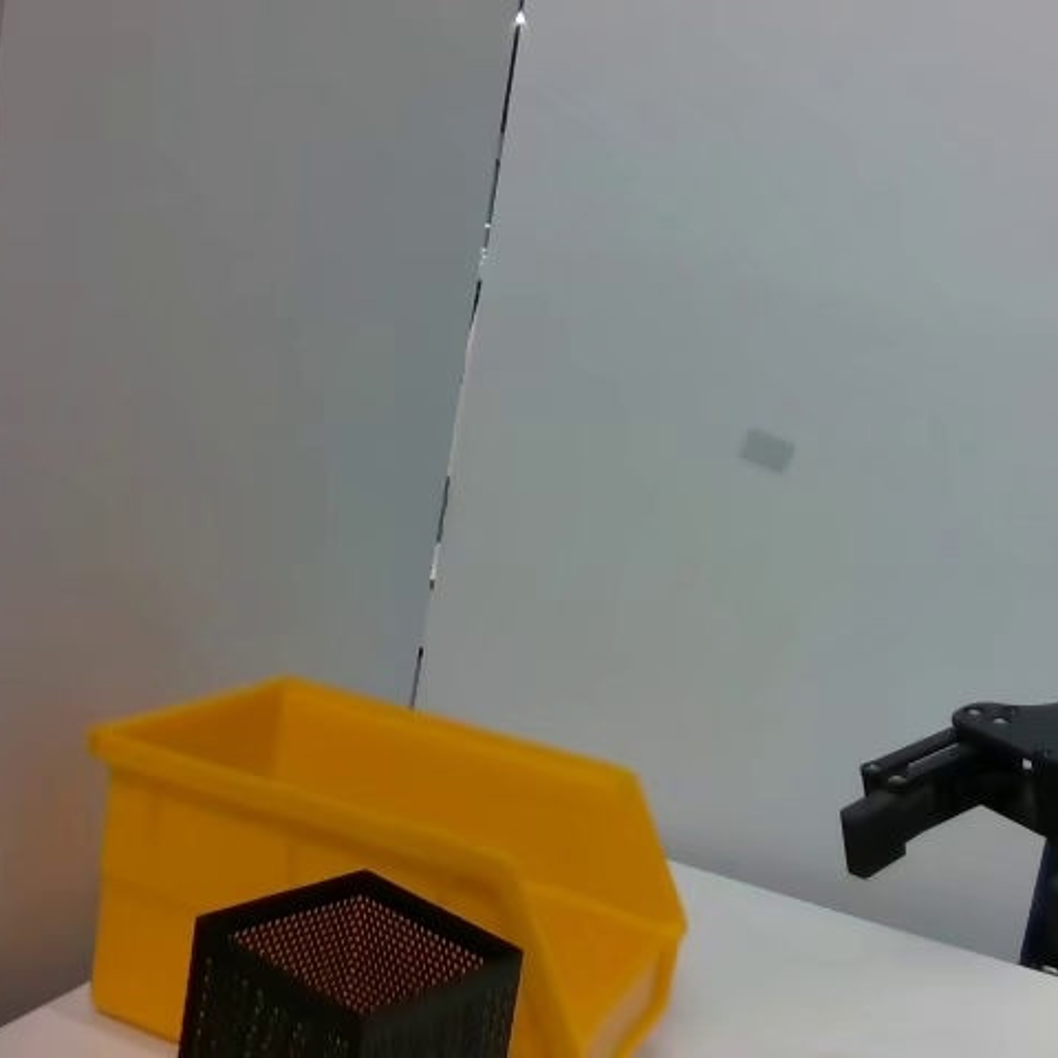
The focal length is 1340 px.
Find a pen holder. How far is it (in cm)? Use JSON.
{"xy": [349, 970], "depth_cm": 44.8}
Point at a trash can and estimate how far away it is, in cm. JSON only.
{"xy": [380, 849], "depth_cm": 47.4}
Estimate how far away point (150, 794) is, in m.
0.512
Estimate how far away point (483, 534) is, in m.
0.856
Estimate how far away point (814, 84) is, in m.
0.786
